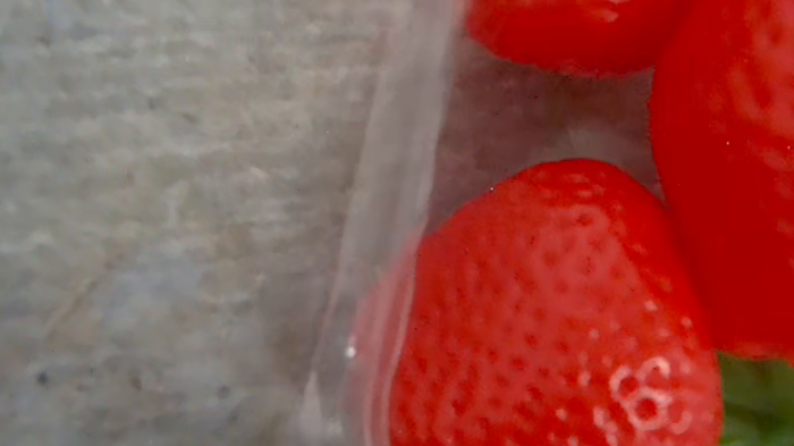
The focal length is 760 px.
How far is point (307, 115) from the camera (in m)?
0.106
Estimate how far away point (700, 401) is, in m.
0.084
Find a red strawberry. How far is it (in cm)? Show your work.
Location: (554, 384)
Edges: (411, 306), (716, 364)
Apparent size = sqrt((716 - 411)^2 + (364 - 306)^2) = 310 px
True size ≈ 3.5 cm
Depth = focal length * true size / apparent size = 760 * 3.5 / 310 = 8.6 cm
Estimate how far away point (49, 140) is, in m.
0.093
